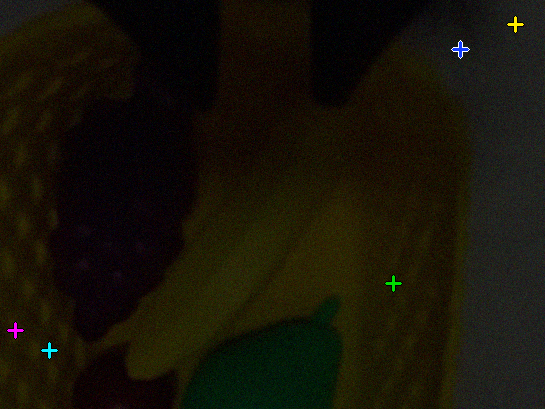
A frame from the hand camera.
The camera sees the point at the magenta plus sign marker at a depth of 274 mm.
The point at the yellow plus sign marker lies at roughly 295 mm from the camera.
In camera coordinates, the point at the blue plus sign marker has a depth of 299 mm.
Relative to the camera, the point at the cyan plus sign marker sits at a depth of 298 mm.
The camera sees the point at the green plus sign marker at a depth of 271 mm.
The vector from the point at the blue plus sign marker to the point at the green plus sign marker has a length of 109 mm.
